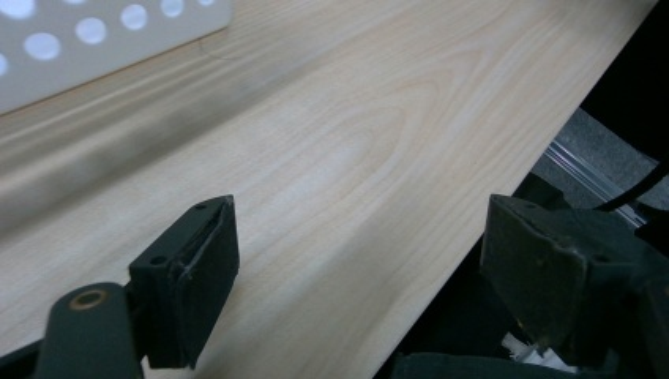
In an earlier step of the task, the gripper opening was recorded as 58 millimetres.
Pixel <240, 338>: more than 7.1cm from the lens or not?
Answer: Yes.
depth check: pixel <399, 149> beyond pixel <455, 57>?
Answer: No.
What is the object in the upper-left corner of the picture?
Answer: A white perforated basket
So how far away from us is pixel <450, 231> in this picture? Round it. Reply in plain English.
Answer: Close to 14cm.
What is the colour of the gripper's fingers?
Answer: Black
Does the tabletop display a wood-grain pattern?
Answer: Yes, it does.
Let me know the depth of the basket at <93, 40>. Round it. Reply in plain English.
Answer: Approximately 12cm.
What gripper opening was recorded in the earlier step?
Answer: The recorded gripper opening was 58 millimetres.
